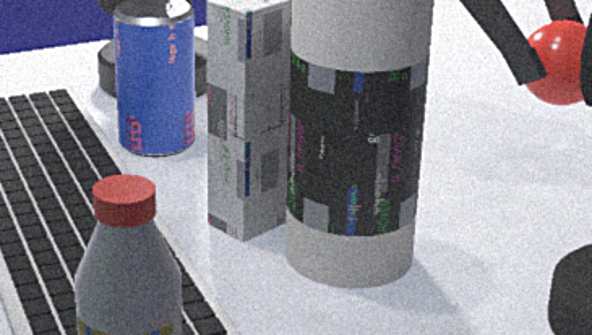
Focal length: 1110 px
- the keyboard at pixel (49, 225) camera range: 779mm
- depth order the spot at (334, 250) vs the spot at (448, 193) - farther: The spot at (448, 193)
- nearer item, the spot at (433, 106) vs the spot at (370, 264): The spot at (370, 264)
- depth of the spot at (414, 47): 690mm
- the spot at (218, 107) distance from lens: 773mm
